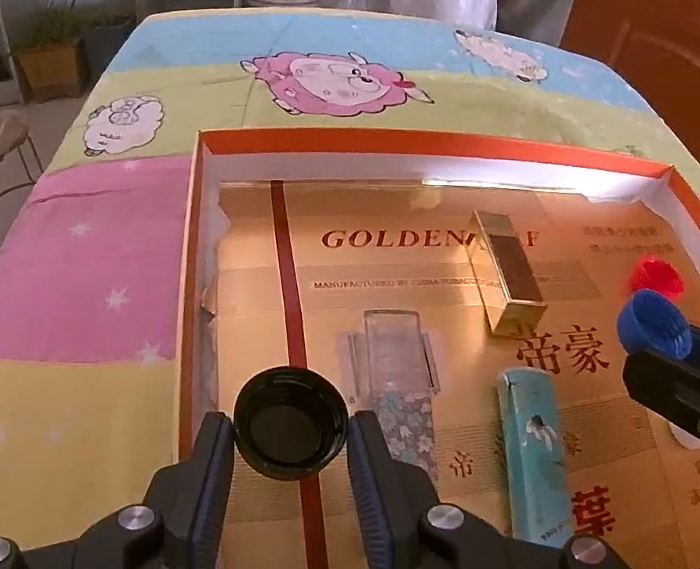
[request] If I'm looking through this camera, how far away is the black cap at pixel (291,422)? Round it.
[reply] Its depth is about 12 cm.
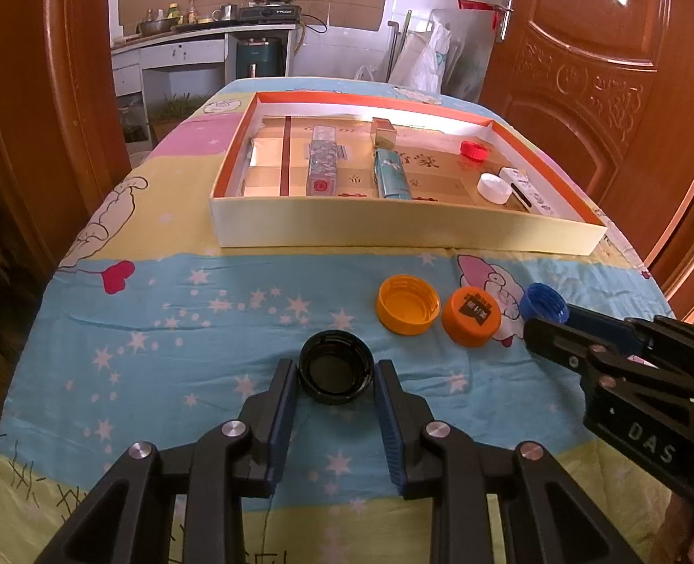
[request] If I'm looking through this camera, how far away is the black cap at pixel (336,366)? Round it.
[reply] Its depth is about 12 cm.
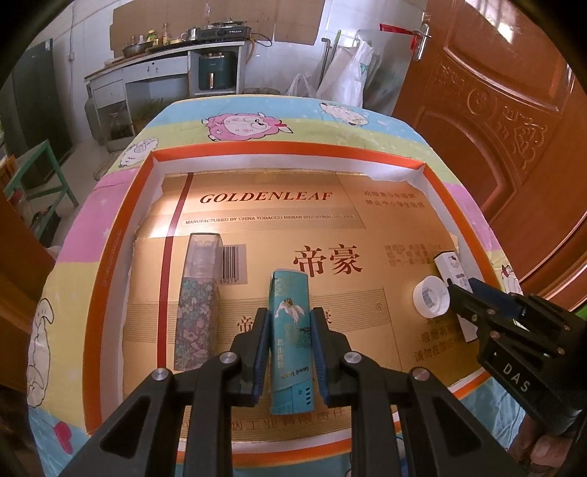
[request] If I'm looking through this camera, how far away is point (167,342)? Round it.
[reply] Its depth is about 11 cm.
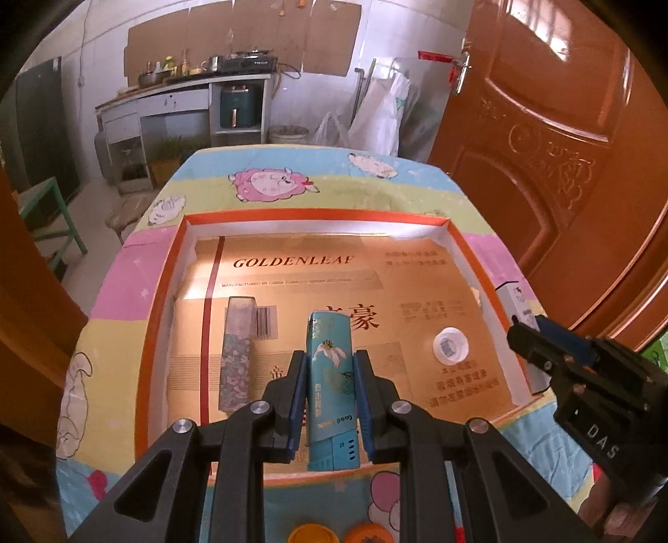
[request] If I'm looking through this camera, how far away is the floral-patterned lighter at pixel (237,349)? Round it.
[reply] Its depth is about 15 cm.
